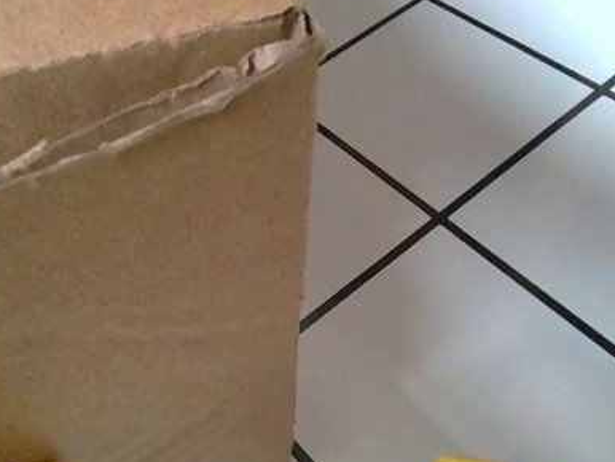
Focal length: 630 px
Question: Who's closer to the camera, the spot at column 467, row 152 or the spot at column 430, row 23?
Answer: the spot at column 467, row 152

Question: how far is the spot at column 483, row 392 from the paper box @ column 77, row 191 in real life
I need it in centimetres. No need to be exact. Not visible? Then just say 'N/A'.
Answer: 17 centimeters

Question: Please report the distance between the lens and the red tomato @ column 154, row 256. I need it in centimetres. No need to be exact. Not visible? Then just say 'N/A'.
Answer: N/A

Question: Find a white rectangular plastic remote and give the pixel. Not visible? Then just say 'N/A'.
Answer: N/A

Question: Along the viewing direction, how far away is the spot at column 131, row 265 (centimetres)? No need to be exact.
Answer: 7 centimeters

